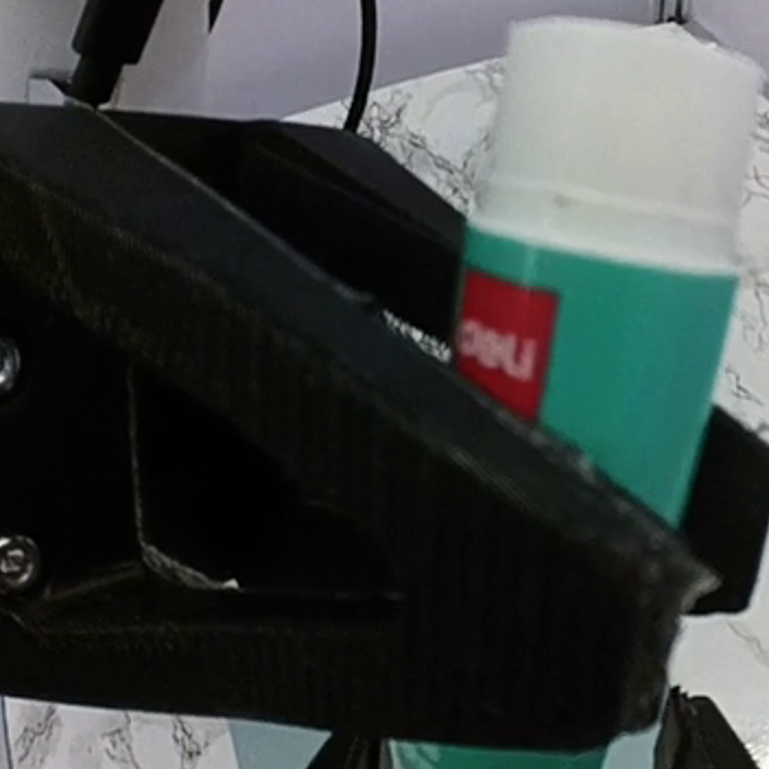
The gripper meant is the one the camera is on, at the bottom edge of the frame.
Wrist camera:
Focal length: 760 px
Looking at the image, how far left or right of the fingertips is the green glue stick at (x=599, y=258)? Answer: Right 0.5cm
